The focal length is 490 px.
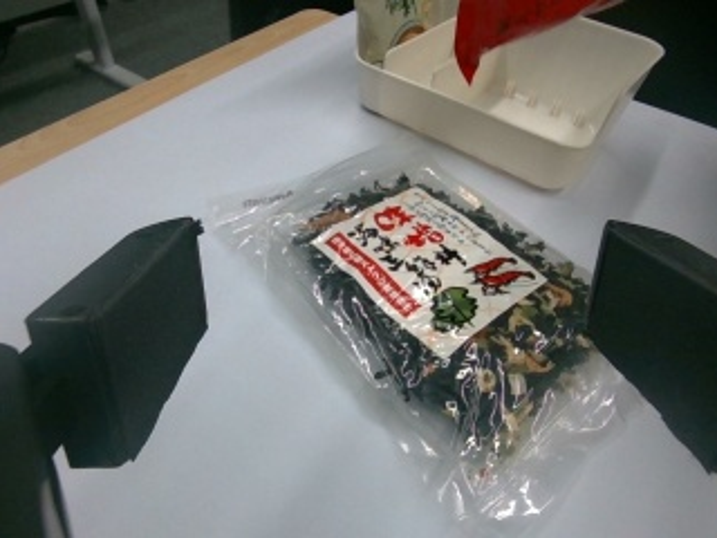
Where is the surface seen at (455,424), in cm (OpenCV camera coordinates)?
(4.9, 7.9, 24.5)

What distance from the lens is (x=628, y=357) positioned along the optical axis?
0.292ft

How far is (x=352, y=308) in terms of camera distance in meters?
0.288

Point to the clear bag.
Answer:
[438, 303]

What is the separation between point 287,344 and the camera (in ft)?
0.952

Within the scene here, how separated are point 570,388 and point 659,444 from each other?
59 millimetres

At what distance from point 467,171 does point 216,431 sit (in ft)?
0.943

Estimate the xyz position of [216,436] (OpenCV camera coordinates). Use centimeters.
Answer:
(-7.3, 8.6, 25.1)

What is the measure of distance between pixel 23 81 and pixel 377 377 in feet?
6.515

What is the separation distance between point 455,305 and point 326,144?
0.213 metres

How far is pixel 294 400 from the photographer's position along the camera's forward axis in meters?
0.267

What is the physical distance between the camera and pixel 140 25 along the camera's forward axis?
6.718ft

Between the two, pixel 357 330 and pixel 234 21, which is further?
pixel 234 21

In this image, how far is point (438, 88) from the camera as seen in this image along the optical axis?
1.366 feet

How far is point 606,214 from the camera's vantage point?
1.290 ft

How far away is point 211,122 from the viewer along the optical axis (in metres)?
0.439

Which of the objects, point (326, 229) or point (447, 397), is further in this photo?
point (326, 229)
